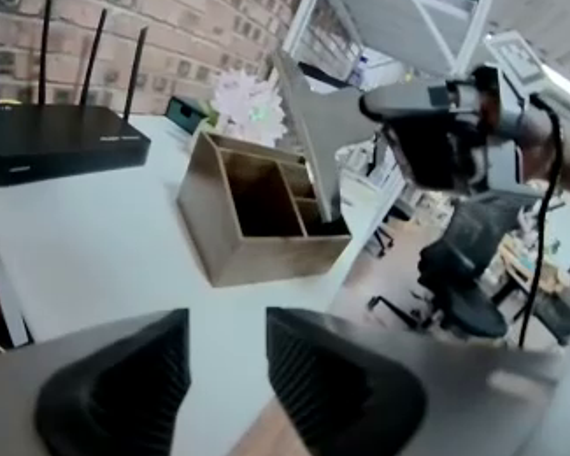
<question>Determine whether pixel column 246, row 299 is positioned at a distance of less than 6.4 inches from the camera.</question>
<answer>nope</answer>
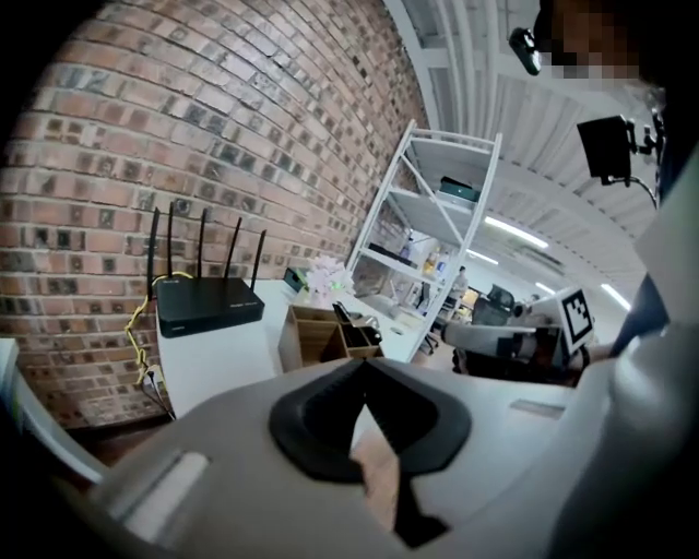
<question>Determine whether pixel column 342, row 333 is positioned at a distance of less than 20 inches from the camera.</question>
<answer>yep</answer>
